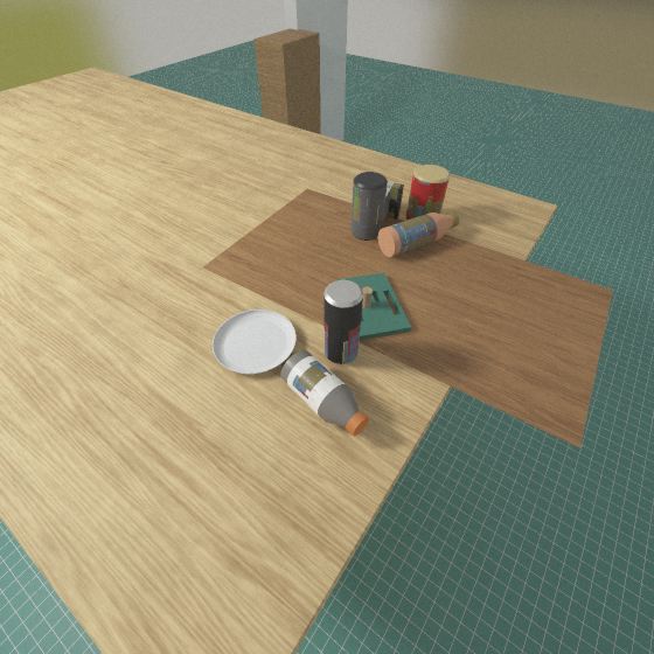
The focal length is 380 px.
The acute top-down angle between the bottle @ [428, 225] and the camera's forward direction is 62 deg.
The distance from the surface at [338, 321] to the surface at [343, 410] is 12 centimeters.
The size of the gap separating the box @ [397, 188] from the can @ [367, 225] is 5 centimeters.
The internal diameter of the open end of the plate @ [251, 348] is 13 centimeters.
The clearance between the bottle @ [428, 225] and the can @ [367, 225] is 2 centimeters.
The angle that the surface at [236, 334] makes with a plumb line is 89 deg.
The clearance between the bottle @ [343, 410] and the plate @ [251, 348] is 3 centimeters.
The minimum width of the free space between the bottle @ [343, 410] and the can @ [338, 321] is 3 centimeters.
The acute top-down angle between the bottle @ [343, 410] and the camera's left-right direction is 47 deg.
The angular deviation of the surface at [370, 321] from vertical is 90 deg.
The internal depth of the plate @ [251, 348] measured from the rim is 1 centimeter.
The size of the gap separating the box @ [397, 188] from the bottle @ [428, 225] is 6 centimeters.
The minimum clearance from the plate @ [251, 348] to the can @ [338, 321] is 5 centimeters.
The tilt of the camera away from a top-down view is 42 deg.
